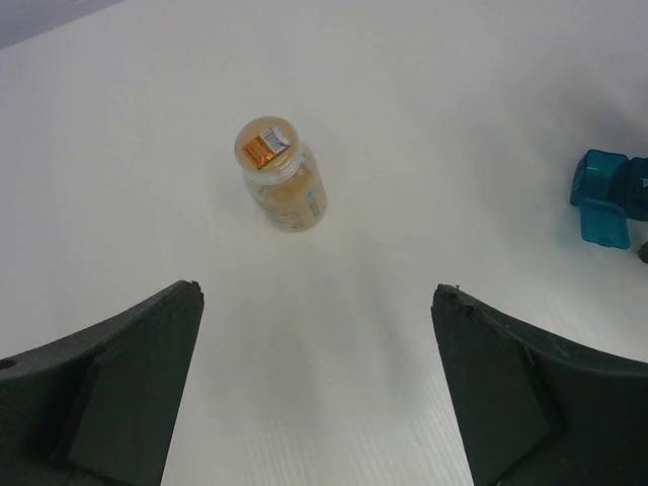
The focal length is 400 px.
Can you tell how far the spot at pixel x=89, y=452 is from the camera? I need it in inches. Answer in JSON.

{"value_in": 3.1}

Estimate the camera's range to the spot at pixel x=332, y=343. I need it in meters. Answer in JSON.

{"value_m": 0.287}

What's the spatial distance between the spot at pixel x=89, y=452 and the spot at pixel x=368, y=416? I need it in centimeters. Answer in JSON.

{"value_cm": 22.1}

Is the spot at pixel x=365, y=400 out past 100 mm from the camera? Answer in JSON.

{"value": true}

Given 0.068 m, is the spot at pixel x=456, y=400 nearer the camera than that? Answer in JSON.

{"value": false}

